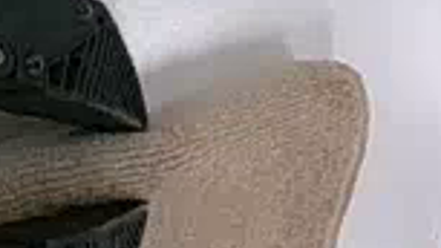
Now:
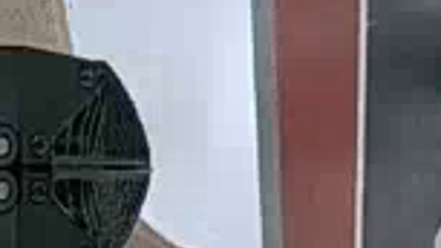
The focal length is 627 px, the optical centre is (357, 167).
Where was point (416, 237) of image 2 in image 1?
out of view
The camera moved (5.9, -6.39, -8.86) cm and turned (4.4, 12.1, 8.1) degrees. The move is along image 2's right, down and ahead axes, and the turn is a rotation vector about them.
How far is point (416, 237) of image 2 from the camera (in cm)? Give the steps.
Match in image 1: out of view, so can't triangulate
Estimated depth ≈ 486.6 cm
